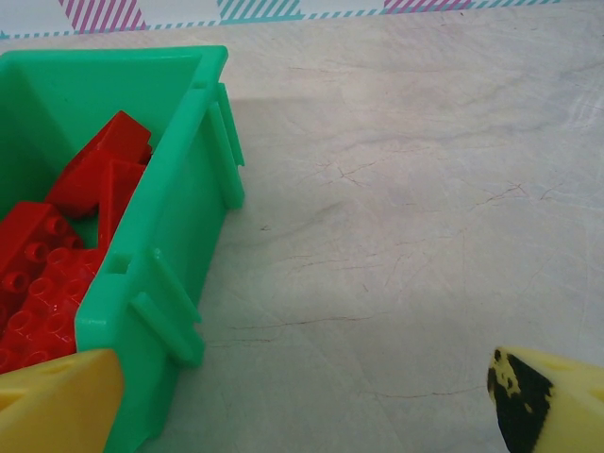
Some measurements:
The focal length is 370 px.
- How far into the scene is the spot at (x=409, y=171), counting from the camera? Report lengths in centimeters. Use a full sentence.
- The spot at (x=409, y=171) is at a depth of 22.2 cm.
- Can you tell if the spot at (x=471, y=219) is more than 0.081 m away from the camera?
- yes
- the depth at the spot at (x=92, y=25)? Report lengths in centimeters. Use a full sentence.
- Measured from the camera, the spot at (x=92, y=25) is 41.2 cm away.
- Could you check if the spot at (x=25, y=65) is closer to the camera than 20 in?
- yes
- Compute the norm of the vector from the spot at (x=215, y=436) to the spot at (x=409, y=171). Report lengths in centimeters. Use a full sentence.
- From the spot at (x=215, y=436) to the spot at (x=409, y=171) it is 17.1 cm.
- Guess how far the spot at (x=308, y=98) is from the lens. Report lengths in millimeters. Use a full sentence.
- The spot at (x=308, y=98) sits 279 mm from the camera.
